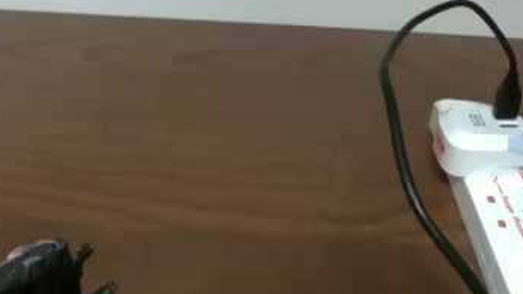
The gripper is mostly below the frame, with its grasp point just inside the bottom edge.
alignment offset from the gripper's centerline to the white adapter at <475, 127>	11.4 centimetres to the right, then 8.9 centimetres down.
